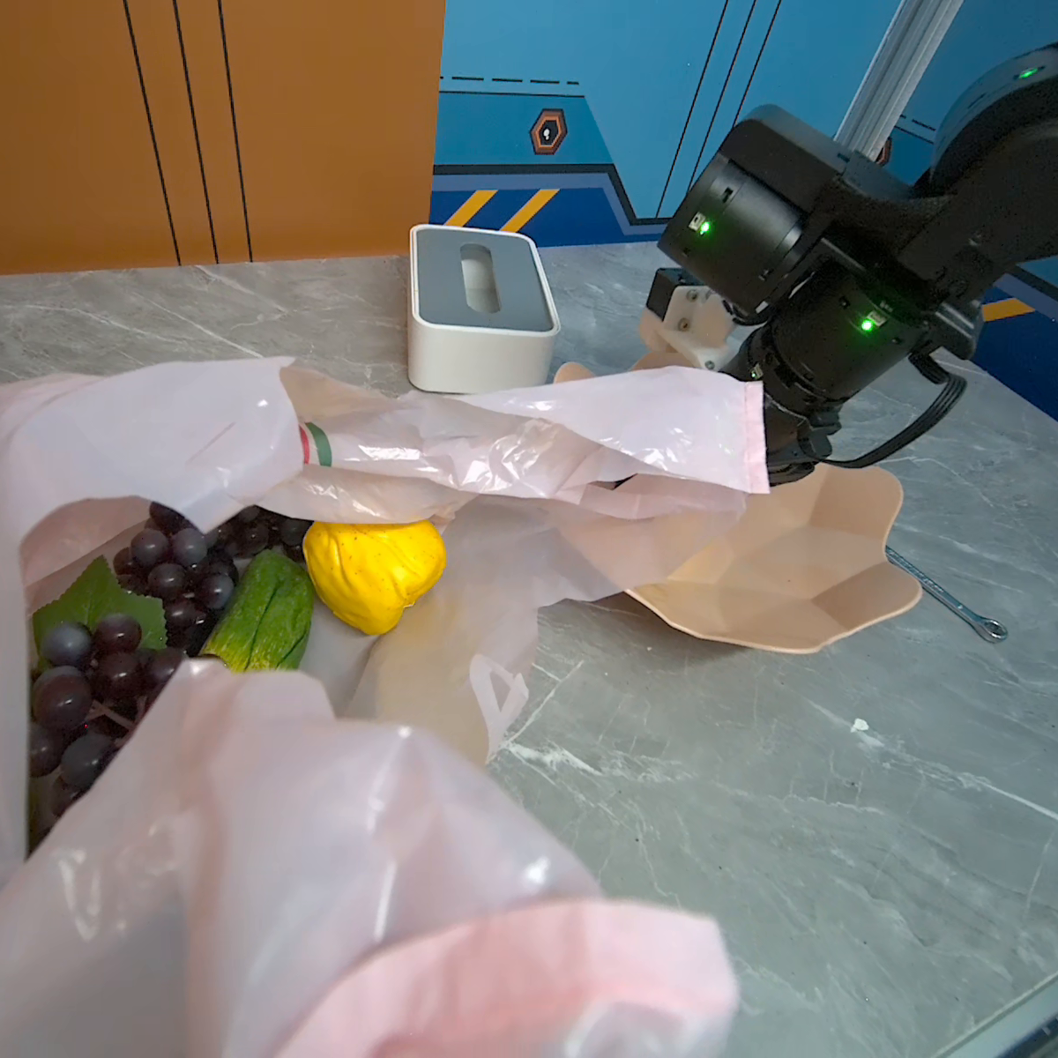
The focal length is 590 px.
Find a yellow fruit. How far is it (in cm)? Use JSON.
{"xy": [376, 572], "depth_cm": 30.6}
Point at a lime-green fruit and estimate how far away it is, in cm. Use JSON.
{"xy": [267, 614], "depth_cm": 29.4}
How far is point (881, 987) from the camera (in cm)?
27.3
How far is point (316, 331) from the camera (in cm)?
55.1
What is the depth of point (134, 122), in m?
0.529
